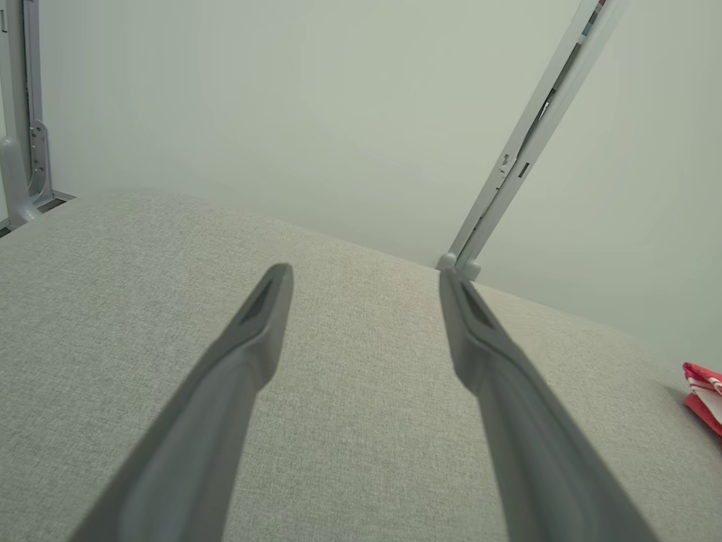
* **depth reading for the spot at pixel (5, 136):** 632 mm.
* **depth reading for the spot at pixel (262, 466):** 232 mm.
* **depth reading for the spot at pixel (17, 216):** 713 mm.
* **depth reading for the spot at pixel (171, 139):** 771 mm.
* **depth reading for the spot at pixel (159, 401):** 240 mm.
